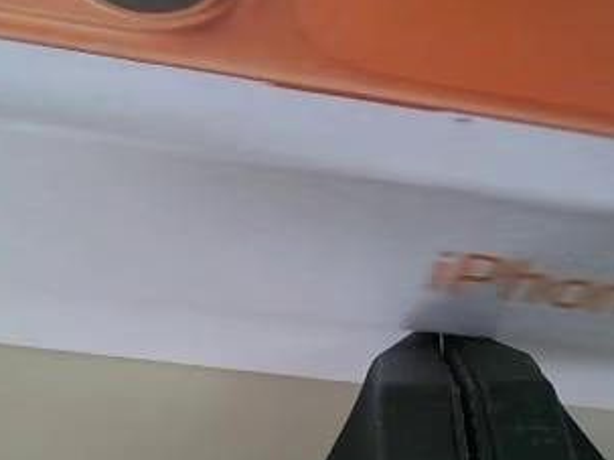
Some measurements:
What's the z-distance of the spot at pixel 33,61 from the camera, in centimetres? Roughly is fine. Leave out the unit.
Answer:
7
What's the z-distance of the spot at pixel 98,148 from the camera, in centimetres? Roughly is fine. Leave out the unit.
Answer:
7
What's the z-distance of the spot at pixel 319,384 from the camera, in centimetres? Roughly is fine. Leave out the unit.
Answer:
11
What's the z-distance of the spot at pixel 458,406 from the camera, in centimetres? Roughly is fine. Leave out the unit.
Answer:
7
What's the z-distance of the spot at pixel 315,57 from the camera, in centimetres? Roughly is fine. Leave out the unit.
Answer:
8
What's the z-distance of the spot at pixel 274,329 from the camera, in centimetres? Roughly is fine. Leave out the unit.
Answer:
9
